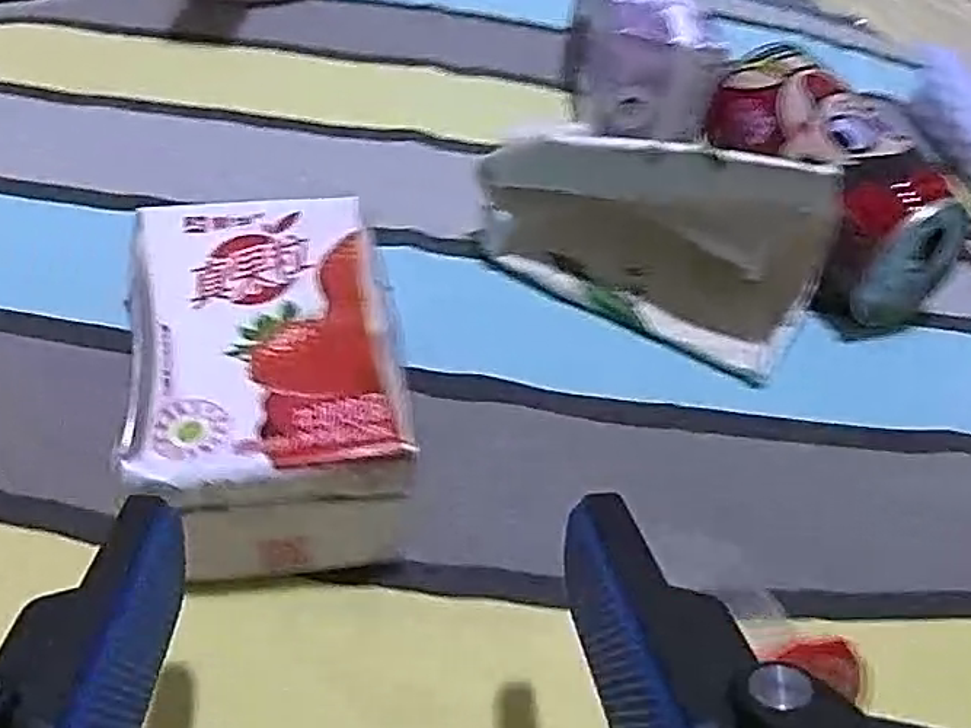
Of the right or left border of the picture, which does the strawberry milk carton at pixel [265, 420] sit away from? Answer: right
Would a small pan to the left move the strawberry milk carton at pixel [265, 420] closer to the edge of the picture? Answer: no
